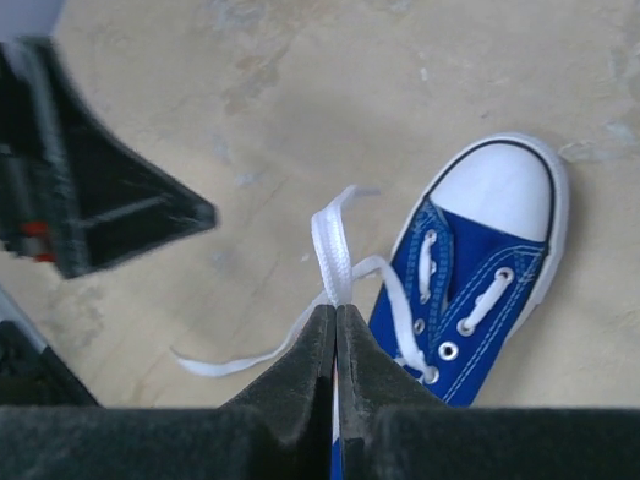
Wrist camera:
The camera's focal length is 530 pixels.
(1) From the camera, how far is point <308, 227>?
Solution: ~392 mm
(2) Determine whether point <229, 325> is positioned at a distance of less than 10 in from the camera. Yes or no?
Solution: No
